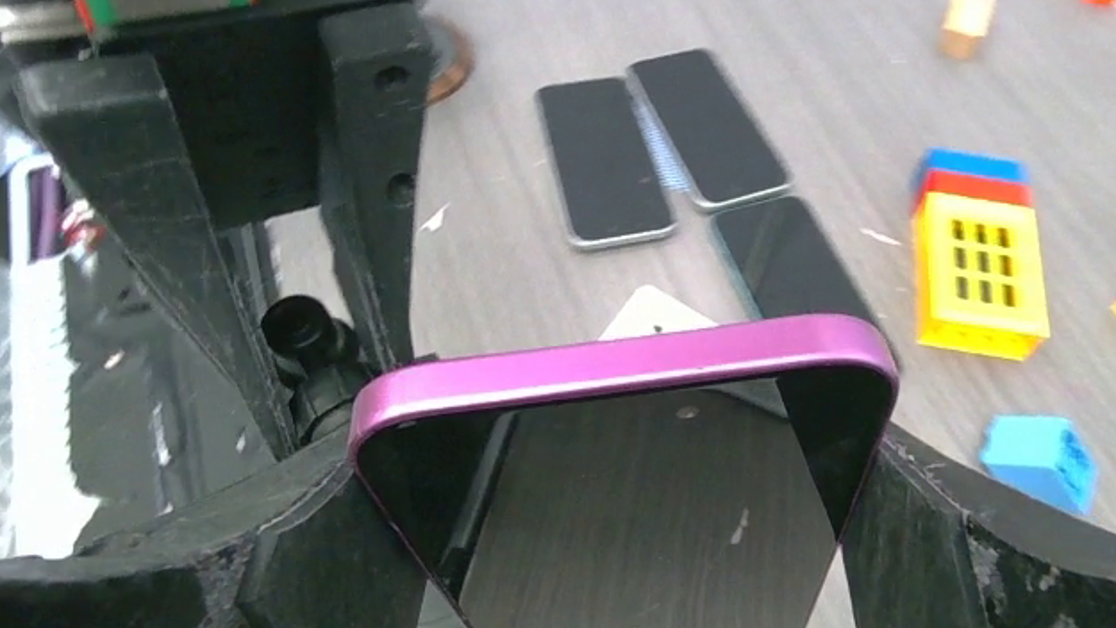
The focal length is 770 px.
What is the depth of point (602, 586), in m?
0.13
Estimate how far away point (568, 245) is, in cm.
49.6
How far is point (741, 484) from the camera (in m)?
0.11
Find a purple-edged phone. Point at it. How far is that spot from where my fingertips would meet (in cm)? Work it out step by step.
Where the fingertips would meet: pixel (638, 407), depth ≈ 14.9 cm
Purple-edged phone: pixel (609, 500), depth ≈ 11.2 cm
Ahead = object depth − fingertip depth = 11.2 − 14.9 = -3.7 cm
Right of the fingertips ≈ -0.3 cm
Down from the fingertips ≈ 0.9 cm
Straight-line distance = √(ahead² + right² + down²) = √((-3.7)² + (-0.3)² + 0.9²) = 3.8 cm
